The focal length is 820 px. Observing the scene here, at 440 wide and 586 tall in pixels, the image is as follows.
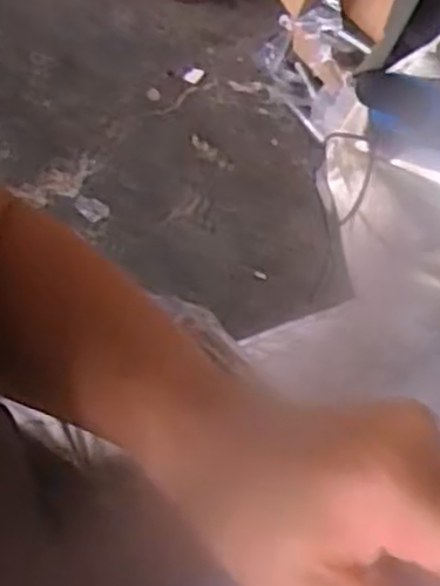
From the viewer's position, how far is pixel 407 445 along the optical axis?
10.40 inches

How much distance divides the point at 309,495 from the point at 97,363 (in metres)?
0.118

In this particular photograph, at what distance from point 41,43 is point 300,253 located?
608 mm

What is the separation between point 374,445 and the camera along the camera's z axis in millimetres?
264

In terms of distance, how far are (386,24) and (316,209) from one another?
0.303 meters

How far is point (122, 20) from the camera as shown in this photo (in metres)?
1.438

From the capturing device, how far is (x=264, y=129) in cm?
136.1

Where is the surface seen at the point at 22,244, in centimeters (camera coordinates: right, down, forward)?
(-9.0, -2.4, 39.7)

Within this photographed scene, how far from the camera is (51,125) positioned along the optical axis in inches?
53.82

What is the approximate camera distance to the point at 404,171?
0.855m

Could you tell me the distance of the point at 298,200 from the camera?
126.5 cm

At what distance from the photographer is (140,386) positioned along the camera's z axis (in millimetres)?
331

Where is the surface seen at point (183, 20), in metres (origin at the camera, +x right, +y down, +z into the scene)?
(-0.067, -0.489, 1.436)

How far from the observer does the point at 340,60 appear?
125.8 centimetres

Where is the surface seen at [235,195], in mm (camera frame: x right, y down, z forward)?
(25, -157, 1300)

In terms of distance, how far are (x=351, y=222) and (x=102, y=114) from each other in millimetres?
649
